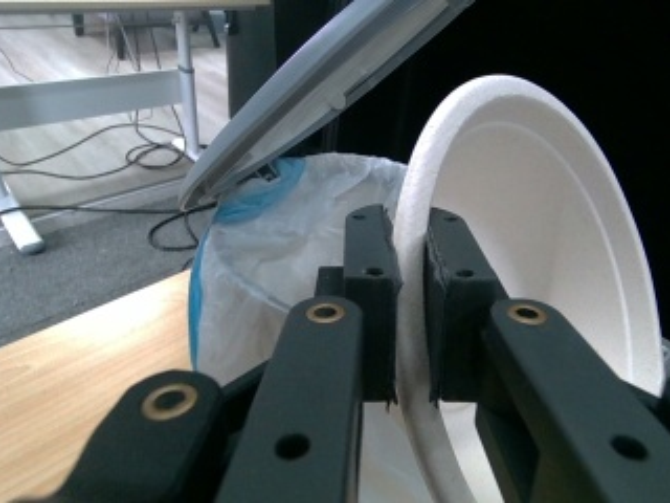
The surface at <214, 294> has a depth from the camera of 9.0 in.
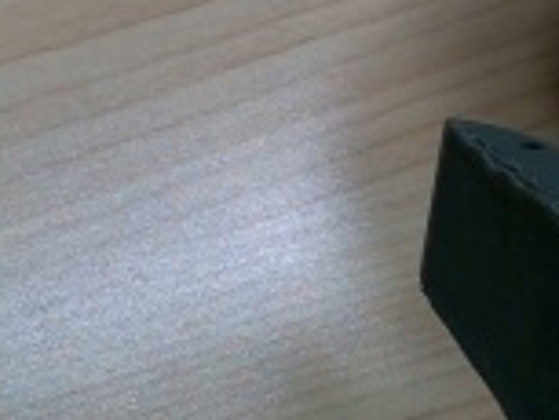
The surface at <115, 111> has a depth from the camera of 5.3 in.
